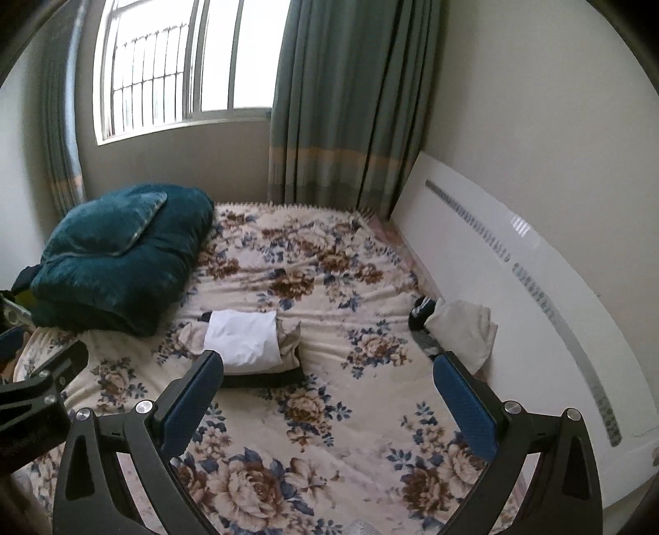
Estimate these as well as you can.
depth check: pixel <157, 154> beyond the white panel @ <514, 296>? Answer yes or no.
Yes.
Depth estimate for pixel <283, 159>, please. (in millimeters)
1255 mm.
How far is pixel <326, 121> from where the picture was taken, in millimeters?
1141 mm.
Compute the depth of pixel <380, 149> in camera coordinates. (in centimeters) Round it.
124 cm.
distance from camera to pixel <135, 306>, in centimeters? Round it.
55 cm.
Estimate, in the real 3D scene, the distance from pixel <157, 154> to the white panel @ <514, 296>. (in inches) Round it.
75 in.
